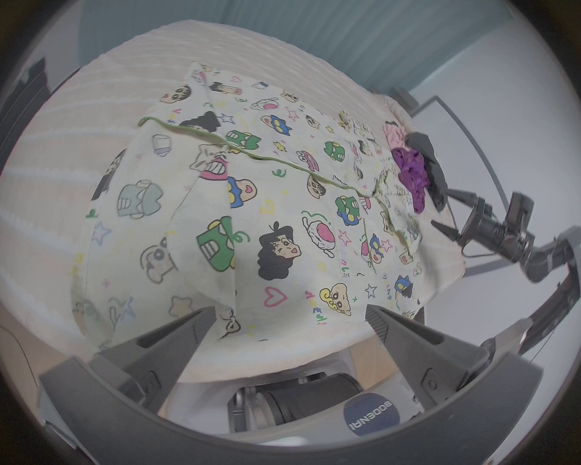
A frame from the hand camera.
Of the spot at pixel (407, 112) and the spot at pixel (413, 312), the camera is closer to the spot at pixel (413, 312).
The spot at pixel (150, 182) sits 12.4 cm from the camera.
The depth of the spot at pixel (249, 130) is 20.2 cm.
